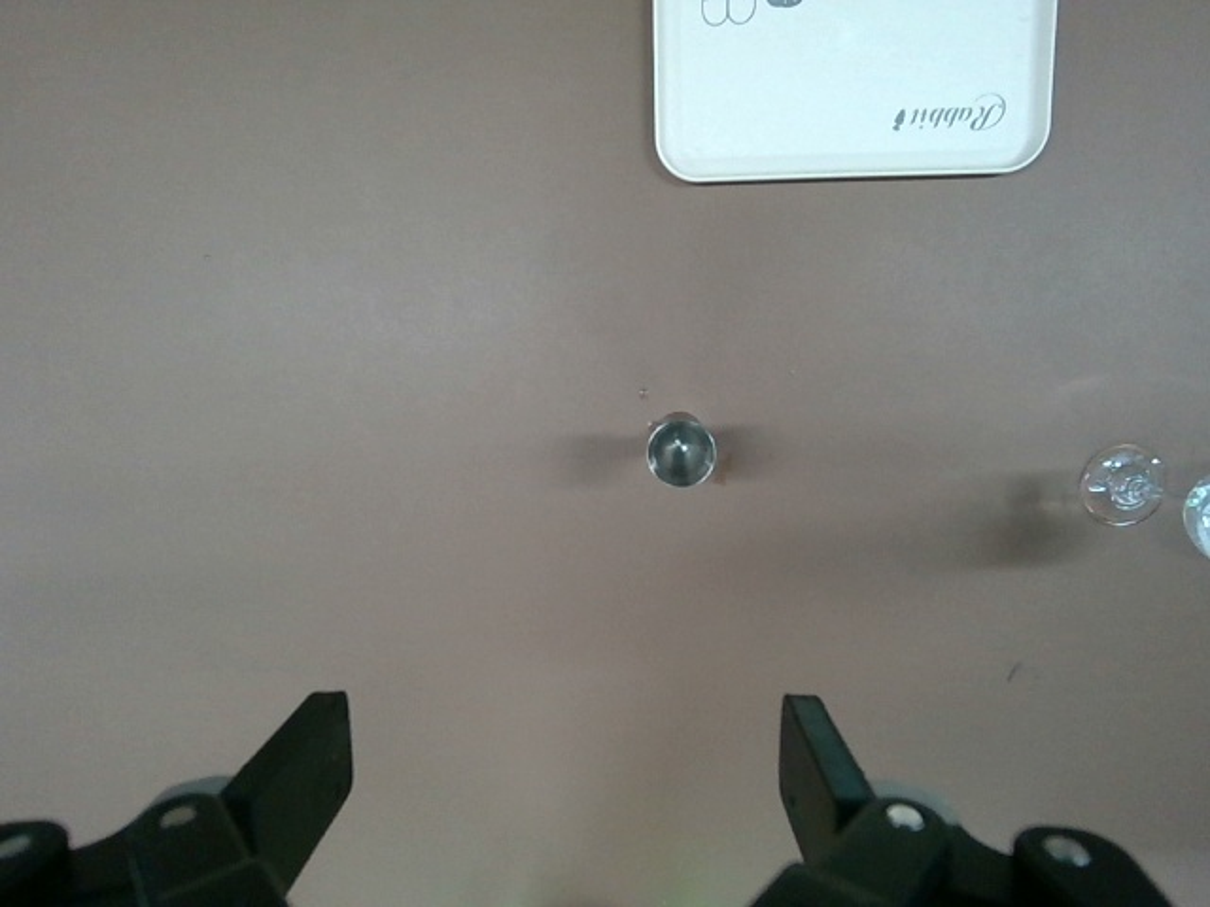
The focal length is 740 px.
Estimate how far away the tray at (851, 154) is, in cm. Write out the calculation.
Actual size ~ 31.3 cm
Edge pixels: (653, 91), (1052, 91)
Size in the image = 1052 - 653 = 399 px
Depth = focal length * actual size / size in the image = 740 * 31.3 / 399 = 58.1 cm
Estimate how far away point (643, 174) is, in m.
0.594
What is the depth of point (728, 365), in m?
0.613
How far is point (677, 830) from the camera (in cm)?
67.3
